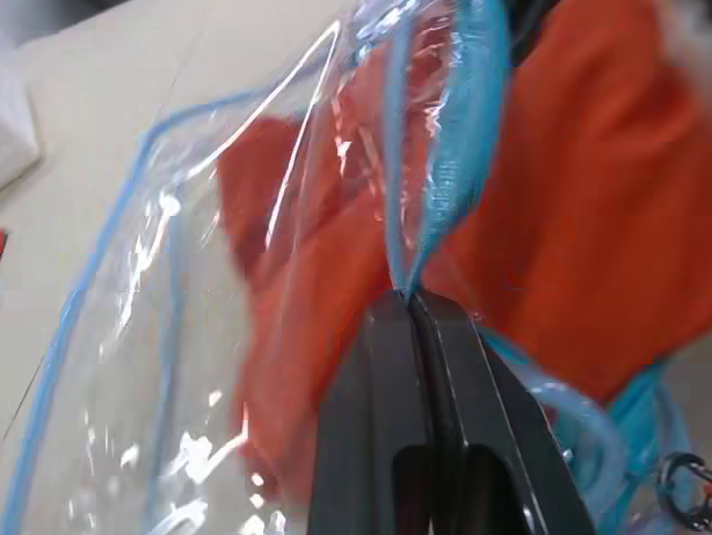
Input: The spot at pixel (x=456, y=218): how much farther than the spot at pixel (x=389, y=316)? [inches]
Output: Depth difference is 0.9 inches.
Input: What depth does the camera see the spot at pixel (x=524, y=416) at? [inches]
Output: Roughly 2.4 inches.
Input: Ranking the spot at pixel (x=666, y=464) and the spot at pixel (x=12, y=275) by distance from the camera, which comes out farther?
Output: The spot at pixel (x=12, y=275).
Input: Give an estimate of the distance between the spot at pixel (x=187, y=299) and the spot at pixel (x=389, y=316). [inches]
Output: It's about 7.1 inches.
Input: Which of these two is further from the camera: the spot at pixel (x=187, y=299), the spot at pixel (x=462, y=384)?
Output: I think the spot at pixel (x=187, y=299).
